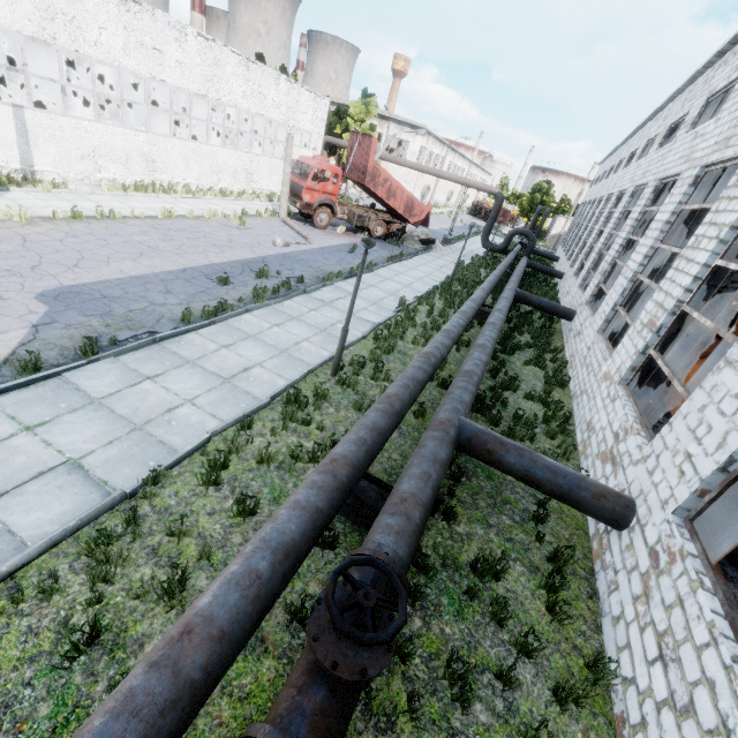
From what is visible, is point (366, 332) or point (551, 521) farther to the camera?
point (366, 332)

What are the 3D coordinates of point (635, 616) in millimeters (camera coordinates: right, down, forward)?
(3436, 3184, 4750)

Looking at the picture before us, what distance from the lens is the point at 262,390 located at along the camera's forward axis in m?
7.86

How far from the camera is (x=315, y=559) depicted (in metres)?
5.00

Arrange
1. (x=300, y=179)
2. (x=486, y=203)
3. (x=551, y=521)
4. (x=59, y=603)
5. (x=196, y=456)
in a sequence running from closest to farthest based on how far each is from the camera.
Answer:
(x=59, y=603) → (x=196, y=456) → (x=551, y=521) → (x=300, y=179) → (x=486, y=203)

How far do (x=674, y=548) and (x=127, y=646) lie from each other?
20.9 feet

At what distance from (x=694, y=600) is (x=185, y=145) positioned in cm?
2764

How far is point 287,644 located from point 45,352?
6935 mm

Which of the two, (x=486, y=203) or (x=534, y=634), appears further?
(x=486, y=203)

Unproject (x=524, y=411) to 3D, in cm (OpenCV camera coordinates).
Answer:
(395, 107, 940)

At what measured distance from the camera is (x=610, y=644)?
16.3 ft

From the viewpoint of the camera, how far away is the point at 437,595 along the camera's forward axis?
503 cm

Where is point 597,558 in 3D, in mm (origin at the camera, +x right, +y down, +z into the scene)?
(3841, 3183, 6191)

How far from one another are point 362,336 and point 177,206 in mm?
14371

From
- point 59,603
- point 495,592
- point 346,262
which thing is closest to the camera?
point 59,603

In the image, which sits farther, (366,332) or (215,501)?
(366,332)

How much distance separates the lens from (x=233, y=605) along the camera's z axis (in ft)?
10.2

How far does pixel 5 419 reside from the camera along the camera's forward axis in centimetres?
557

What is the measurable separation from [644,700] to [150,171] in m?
26.8

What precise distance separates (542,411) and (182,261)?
499 inches

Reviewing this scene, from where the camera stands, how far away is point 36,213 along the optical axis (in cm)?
1271

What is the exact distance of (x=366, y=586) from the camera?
3.05 meters

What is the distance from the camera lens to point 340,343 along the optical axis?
859cm
